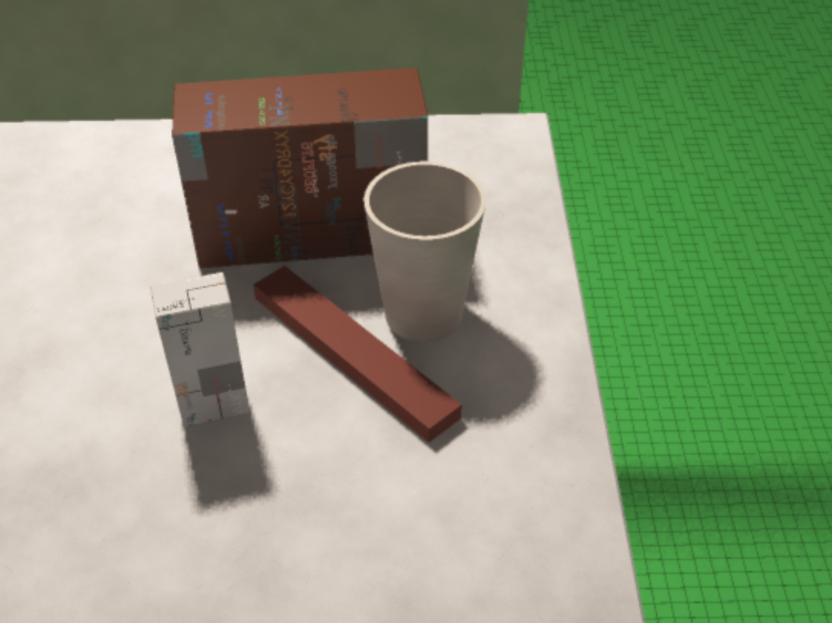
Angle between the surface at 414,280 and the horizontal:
84°
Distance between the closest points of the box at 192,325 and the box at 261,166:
11.3 cm
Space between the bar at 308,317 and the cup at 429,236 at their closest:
1.9 cm
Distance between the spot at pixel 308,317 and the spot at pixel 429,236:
12.1 cm
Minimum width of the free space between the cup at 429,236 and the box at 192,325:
9.7 cm
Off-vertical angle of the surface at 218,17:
0°
